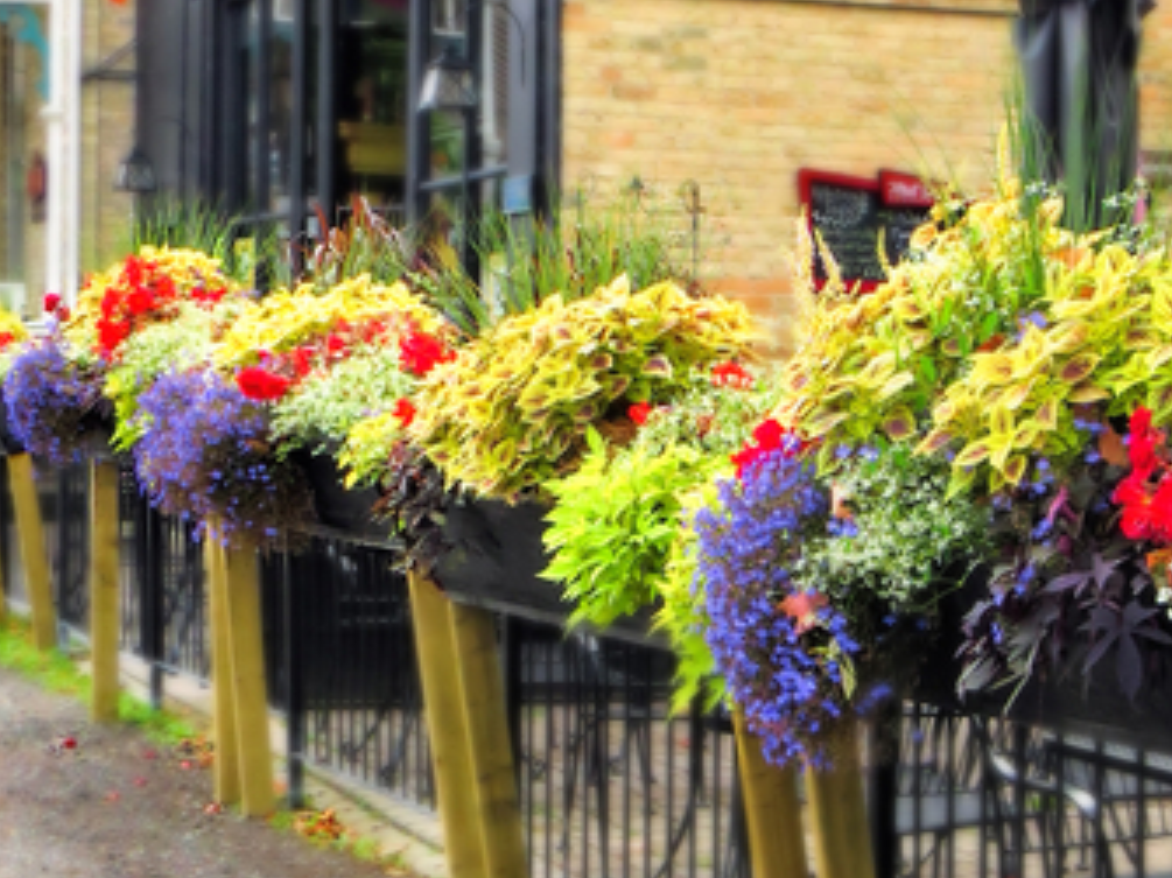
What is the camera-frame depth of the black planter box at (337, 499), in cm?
681.2
